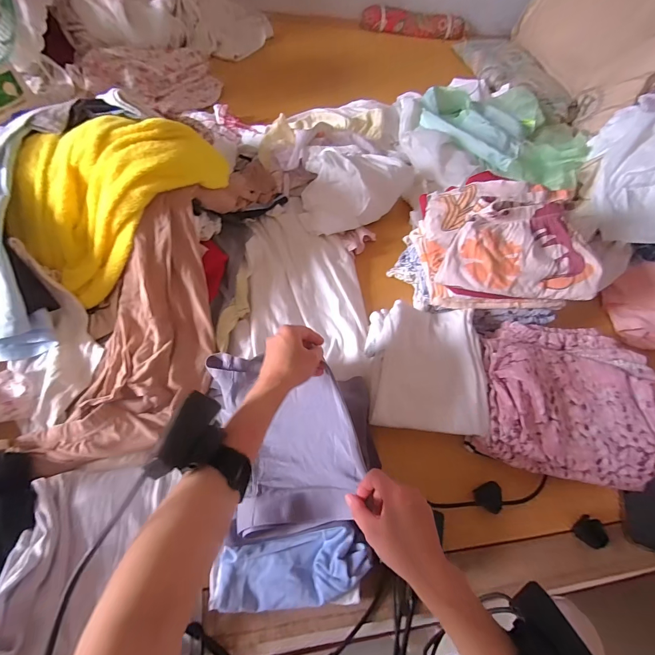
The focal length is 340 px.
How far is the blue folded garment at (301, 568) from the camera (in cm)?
40.4
